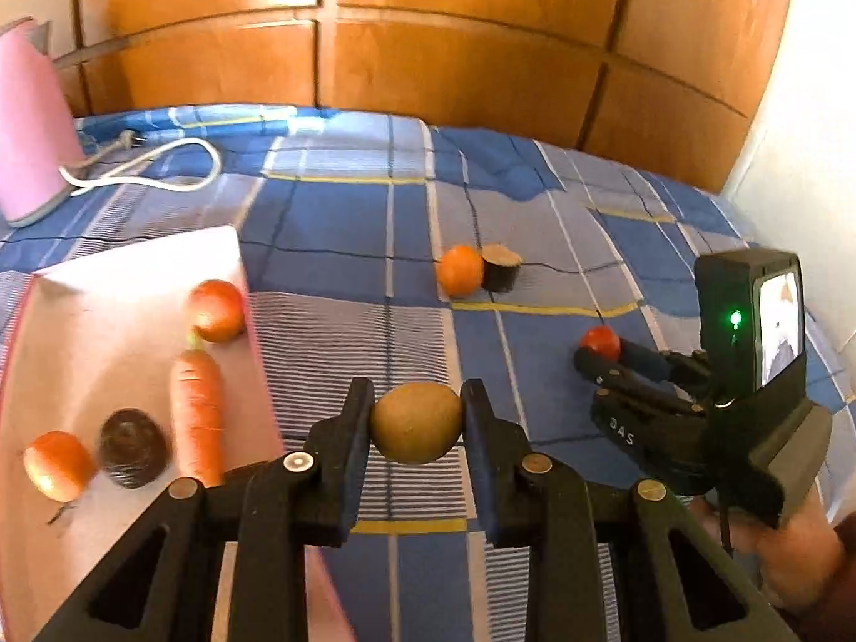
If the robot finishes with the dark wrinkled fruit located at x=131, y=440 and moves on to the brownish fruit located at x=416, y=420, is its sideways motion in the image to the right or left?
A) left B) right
B)

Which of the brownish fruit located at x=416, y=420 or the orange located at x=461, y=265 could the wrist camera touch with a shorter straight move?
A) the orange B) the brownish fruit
B)

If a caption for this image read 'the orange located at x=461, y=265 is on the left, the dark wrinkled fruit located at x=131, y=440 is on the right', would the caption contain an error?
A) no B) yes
B)

